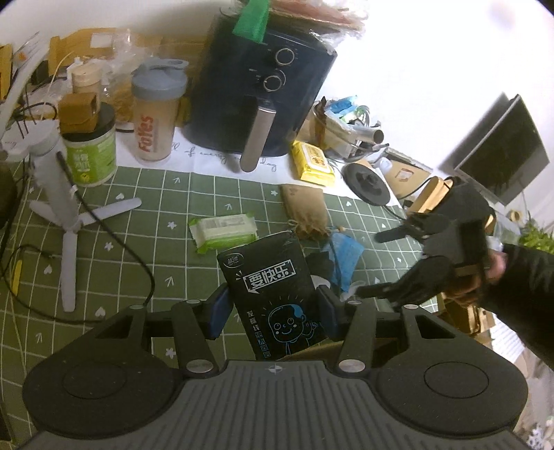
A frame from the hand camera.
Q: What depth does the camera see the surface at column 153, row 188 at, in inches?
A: It's 16.2 inches away.
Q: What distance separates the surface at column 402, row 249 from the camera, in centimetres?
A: I'd estimate 57.7 centimetres.
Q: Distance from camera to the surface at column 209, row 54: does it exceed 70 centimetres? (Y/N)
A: N
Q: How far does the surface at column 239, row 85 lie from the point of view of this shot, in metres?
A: 0.394 metres from the camera.
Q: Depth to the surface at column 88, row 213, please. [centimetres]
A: I'd estimate 31.2 centimetres.
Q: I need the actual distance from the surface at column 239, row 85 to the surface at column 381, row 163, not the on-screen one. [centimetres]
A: Close to 72.7 centimetres.
